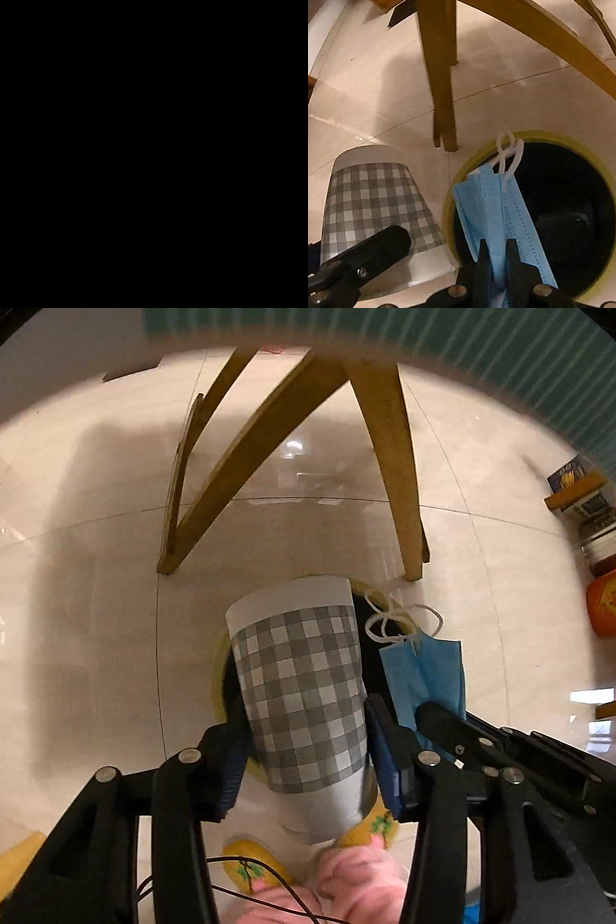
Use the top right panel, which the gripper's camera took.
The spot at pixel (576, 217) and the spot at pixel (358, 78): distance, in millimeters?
1342
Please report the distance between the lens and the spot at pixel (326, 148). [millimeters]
1226
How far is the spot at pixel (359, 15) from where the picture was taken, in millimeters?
1813
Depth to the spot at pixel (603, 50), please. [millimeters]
505
